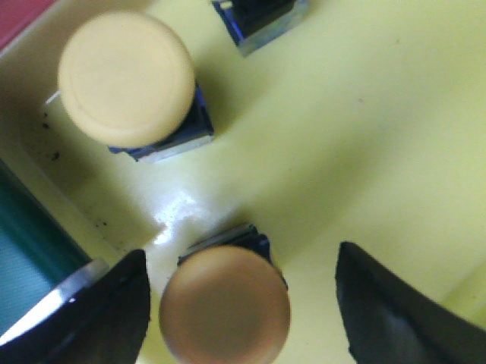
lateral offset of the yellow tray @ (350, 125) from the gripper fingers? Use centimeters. 5.3 centimeters to the right
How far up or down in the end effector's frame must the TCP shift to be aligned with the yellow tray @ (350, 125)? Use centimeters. 2.9 centimeters up
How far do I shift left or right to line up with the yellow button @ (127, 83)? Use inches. 1.3 inches to the left
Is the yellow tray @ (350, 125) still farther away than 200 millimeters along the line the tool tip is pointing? no
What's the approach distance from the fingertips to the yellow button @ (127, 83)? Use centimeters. 1.1 centimeters
